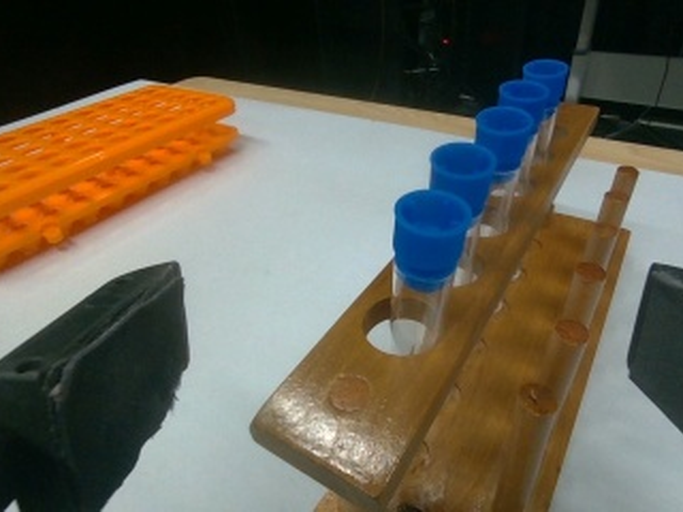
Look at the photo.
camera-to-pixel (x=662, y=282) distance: 3 in.
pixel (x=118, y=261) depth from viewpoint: 12 in.
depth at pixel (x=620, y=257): 10 in.
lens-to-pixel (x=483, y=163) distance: 5 in.
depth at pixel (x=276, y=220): 13 in.
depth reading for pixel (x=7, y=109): 41 in.
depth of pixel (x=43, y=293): 12 in.
